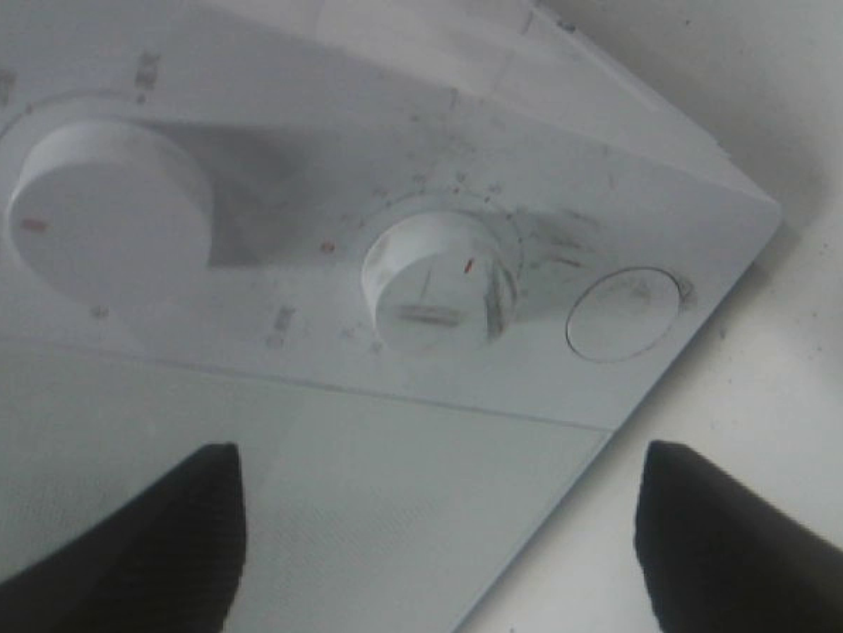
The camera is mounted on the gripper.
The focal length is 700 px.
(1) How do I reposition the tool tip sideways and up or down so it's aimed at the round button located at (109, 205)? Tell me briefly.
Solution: Correction is 61 mm to the left and 43 mm up.
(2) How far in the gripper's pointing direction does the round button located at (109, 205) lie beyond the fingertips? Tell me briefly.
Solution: It's 31 mm.
